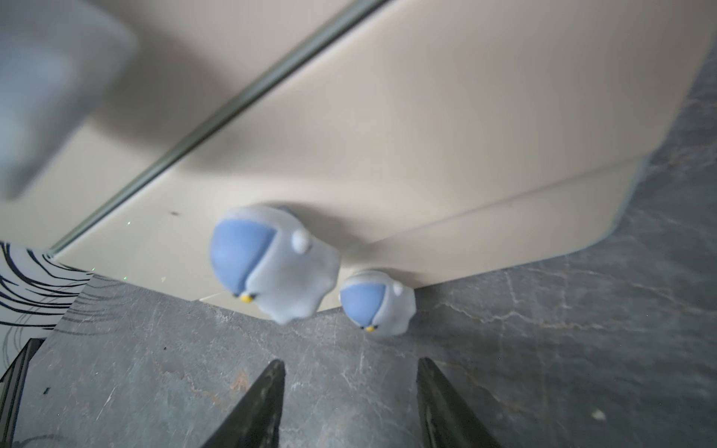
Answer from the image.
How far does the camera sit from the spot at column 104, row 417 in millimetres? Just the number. 226
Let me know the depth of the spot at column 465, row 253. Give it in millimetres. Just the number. 94
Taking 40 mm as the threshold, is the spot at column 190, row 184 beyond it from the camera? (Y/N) Y.
